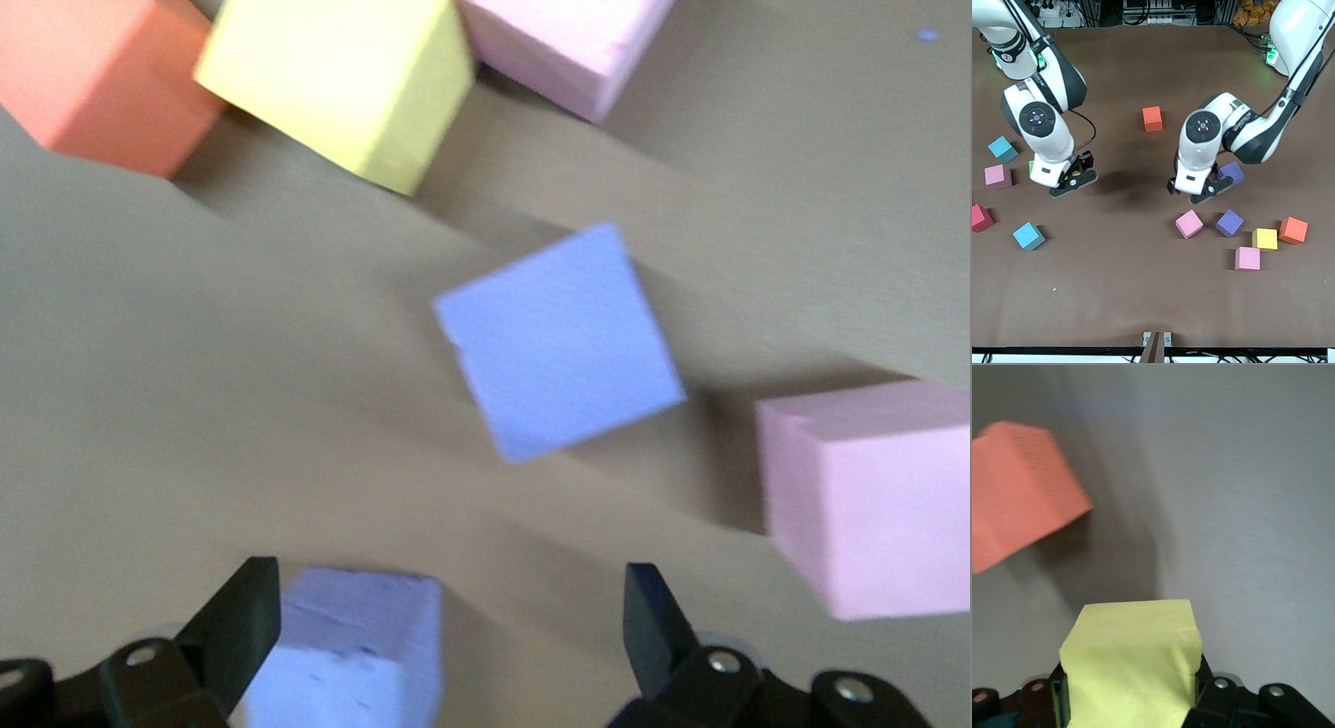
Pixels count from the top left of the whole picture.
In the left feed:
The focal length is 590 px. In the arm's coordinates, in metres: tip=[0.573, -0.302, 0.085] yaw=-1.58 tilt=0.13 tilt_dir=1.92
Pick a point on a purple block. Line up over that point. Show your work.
Purple block: pixel (887, 508)
Spot straight below the gripper: (491, 485)
Error right in the picture ≈ 0.128 m
Error up in the picture ≈ 0.015 m, after correcting for the viewing angle (in raw pixels, the point is below the landing spot)
Picture right, in the arm's axes = (cos(yaw), sin(yaw)) = (cos(-1.58), sin(-1.58)) = (-0.009, -1.000)
Picture up, in the arm's axes = (-sin(yaw), cos(yaw)) = (1.000, -0.009)
Move = error right × picture right + error up × picture up = 0.128 × (-0.009, -1.000) + 0.015 × (1.000, -0.009) = (0.014, -0.128) m
Target = tip + move = (0.573, -0.302) + (0.014, -0.128) = (0.587, -0.430) m
Length of the move = √(0.014² + (-0.128)²) = 0.129 m
Lined up before the move (within 0.02 m)? 0.129 ≥ 0.02, so no
